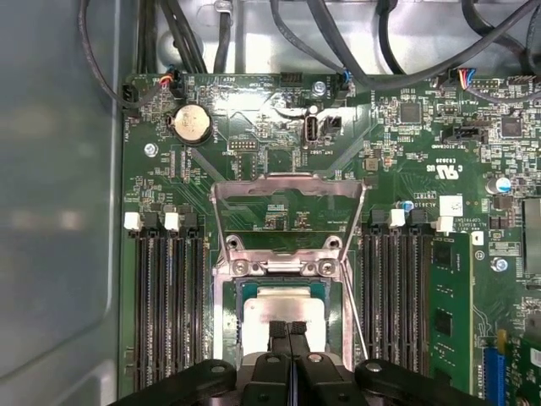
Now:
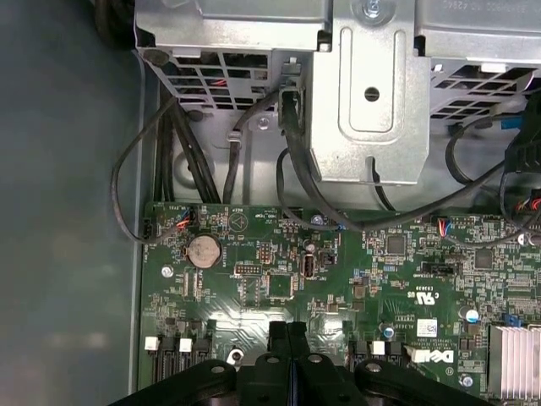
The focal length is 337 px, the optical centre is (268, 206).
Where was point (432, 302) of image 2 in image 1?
[455, 176]
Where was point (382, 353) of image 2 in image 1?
[402, 223]
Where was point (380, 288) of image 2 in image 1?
[395, 162]
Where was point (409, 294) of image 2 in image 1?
[428, 168]
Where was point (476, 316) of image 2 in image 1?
[508, 185]
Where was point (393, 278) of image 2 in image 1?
[409, 150]
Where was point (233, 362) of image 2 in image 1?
[229, 251]
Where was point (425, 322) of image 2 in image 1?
[449, 199]
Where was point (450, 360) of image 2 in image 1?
[480, 243]
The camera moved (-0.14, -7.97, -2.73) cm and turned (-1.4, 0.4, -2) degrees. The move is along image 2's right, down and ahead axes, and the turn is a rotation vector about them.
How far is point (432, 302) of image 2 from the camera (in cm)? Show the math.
Match in image 1: (455, 176)
Lens distortion: small
Corrected for the turn = (455, 176) rotated by (1.4, -0.4, 2) degrees = (453, 174)
Parallax in y = 174 - 302 = -128 px
Pixels from centre = 174 - 206 = -32 px
Depth = (focal length * move down - pixels from centre * move ahead) / parallax = (337 * (-7.97) - (-32) * (-2.73)) / (-128) = (-2685.89 - 87.36) / (-128) = -2773.25 / (-128) = 21.7 cm
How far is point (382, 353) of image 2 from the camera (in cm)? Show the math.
Match in image 1: (402, 223)
Lens distortion: small
Corrected for the turn = (402, 223) rotated by (1.4, -0.4, 2) degrees = (399, 219)
Parallax in y = 219 - 353 = -134 px
Pixels from centre = 219 - 206 = 13 px
Depth = (focal length * move down - pixels from centre * move ahead) / parallax = (337 * (-7.97) - 13 * (-2.73)) / (-134) = (-2685.89 - (-35.49)) / (-134) = -2650.4 / (-134) = 19.8 cm
